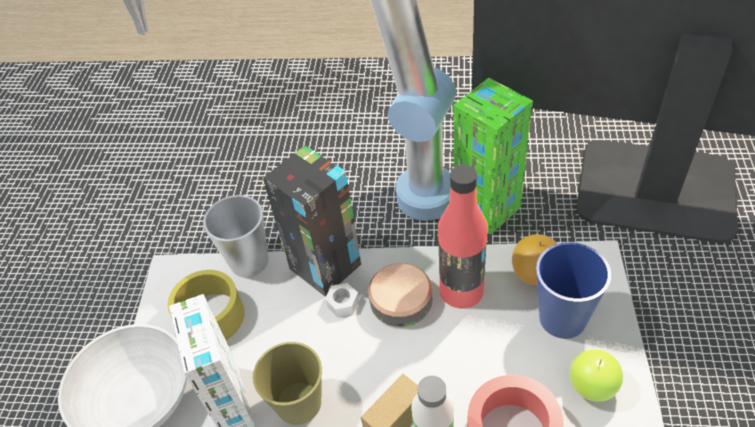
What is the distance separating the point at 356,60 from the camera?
1321 mm

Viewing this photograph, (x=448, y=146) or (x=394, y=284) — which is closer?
(x=394, y=284)

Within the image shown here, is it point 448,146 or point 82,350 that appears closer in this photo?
point 82,350

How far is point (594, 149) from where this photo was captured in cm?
111.0

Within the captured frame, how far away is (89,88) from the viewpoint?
1330mm

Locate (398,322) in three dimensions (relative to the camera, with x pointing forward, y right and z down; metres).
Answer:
(0.924, 0.027, 0.142)

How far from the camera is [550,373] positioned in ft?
2.88

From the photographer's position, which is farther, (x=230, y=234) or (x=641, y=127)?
(x=641, y=127)

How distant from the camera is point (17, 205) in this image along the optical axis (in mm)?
1147

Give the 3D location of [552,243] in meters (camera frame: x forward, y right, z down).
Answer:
(0.934, 0.231, 0.039)

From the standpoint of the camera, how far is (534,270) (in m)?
0.92

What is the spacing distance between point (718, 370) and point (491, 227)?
341 mm

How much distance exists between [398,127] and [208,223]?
0.29 m

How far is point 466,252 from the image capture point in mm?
853

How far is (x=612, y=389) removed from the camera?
0.81m

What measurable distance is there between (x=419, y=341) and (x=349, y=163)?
35.0cm

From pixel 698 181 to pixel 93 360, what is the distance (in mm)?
885
